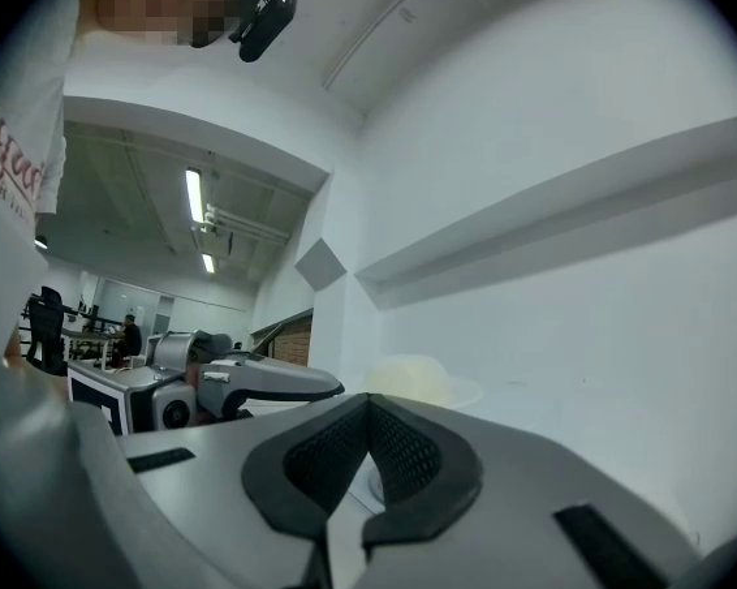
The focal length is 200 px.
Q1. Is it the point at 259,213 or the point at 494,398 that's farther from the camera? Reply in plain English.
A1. Given the point at 259,213 and the point at 494,398, the farther one from the lens is the point at 259,213.

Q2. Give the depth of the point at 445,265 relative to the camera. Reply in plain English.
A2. The range from the camera to the point at 445,265 is 71.1 centimetres.

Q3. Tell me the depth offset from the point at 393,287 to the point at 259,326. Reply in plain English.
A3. The depth offset of the point at 259,326 relative to the point at 393,287 is 278.2 centimetres.

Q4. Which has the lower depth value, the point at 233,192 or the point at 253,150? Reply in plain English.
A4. Weighing the point at 233,192 against the point at 253,150 for camera distance, the nearer is the point at 253,150.

